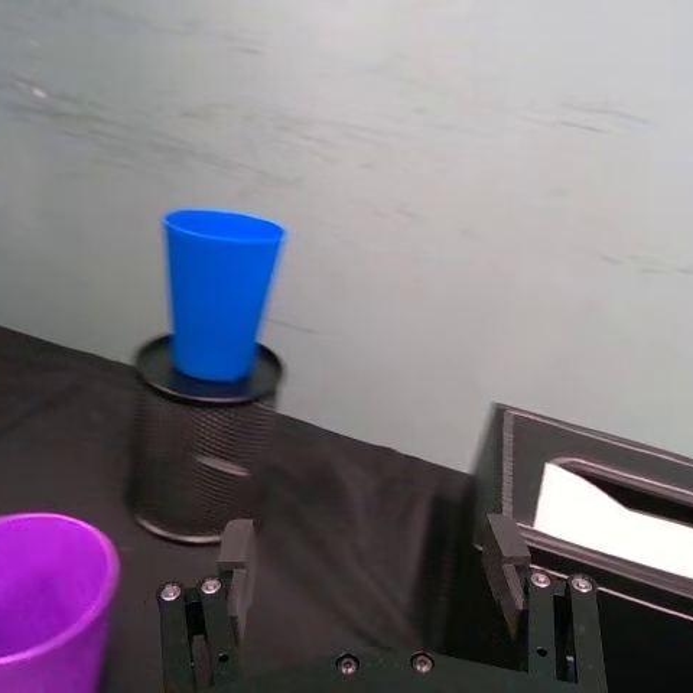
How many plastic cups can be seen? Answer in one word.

Two

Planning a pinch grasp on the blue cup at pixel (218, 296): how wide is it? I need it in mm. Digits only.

50

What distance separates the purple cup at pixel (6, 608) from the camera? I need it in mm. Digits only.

215

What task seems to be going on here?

Picking up or stacking cups

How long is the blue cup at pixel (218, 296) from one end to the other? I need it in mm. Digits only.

97

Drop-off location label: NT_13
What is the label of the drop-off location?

The drop-off location label is NT_13.

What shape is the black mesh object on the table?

A cylinder

